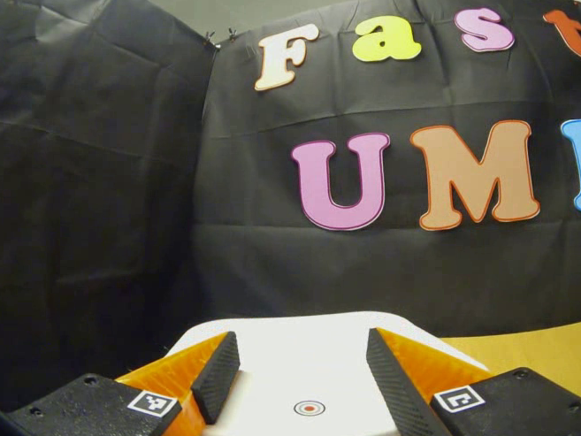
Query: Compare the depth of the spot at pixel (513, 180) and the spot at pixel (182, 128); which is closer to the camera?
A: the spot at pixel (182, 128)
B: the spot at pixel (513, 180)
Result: B
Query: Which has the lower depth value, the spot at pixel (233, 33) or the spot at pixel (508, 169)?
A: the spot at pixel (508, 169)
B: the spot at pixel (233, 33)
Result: A
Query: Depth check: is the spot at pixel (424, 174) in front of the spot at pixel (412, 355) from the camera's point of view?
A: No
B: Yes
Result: A
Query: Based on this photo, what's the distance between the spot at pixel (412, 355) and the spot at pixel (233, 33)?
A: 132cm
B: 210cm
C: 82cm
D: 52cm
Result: A
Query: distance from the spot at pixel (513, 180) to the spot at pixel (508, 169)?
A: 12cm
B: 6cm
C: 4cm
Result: C
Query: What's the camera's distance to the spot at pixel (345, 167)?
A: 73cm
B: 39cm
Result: A
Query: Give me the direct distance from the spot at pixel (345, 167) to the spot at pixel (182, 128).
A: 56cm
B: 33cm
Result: A
